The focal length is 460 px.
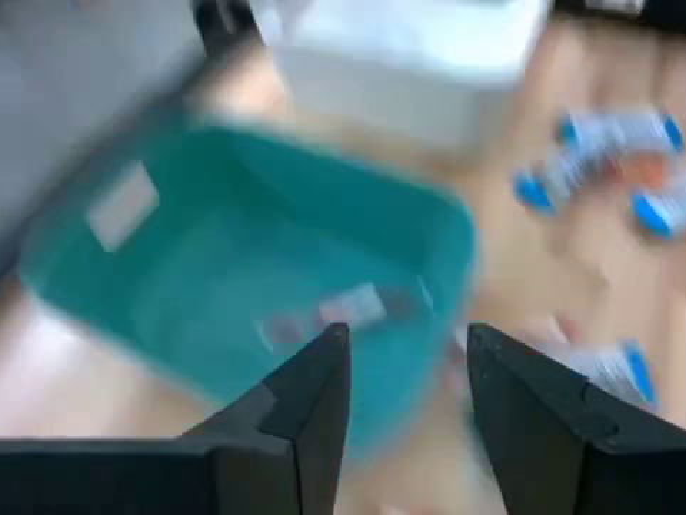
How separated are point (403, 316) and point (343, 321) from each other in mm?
37

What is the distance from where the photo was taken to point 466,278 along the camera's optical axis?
0.701 ft

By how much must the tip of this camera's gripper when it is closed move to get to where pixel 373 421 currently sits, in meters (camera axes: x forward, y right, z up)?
(0.142, 0.001, -0.069)

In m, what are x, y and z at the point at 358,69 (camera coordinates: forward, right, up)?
(0.316, 0.011, 0.128)

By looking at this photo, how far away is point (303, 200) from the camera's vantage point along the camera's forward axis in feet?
0.978

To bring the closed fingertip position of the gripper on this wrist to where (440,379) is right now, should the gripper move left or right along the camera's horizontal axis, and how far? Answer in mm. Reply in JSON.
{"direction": "right", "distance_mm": 40}

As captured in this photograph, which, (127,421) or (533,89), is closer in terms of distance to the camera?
(127,421)

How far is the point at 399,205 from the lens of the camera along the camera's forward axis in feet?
0.849

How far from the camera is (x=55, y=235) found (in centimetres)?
24.5

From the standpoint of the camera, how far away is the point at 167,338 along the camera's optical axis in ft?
0.946

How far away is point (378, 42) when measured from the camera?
428mm

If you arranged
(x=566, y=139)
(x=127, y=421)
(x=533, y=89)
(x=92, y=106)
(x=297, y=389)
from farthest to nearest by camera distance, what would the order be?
(x=92, y=106)
(x=533, y=89)
(x=566, y=139)
(x=127, y=421)
(x=297, y=389)

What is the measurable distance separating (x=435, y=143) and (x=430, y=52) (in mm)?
119

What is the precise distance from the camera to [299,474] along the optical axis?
61 millimetres

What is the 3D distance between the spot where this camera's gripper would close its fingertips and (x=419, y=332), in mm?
173

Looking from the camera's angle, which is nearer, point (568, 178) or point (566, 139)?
point (568, 178)

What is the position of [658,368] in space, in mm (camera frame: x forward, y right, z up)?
(255, 182, -64)

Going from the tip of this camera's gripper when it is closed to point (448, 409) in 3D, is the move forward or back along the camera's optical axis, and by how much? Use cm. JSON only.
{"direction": "forward", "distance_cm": 14.5}

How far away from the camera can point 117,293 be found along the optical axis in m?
0.282

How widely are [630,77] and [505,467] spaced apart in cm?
42.5

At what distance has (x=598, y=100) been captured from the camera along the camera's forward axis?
0.377 metres

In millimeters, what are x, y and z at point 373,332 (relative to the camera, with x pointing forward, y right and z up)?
(279, 19, -45)

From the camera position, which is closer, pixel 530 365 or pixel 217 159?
pixel 530 365

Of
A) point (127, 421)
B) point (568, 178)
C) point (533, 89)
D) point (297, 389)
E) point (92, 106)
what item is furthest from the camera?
point (92, 106)

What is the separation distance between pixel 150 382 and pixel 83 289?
0.067 metres

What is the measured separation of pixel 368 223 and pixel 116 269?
151 millimetres

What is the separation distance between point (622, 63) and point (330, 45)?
0.275m
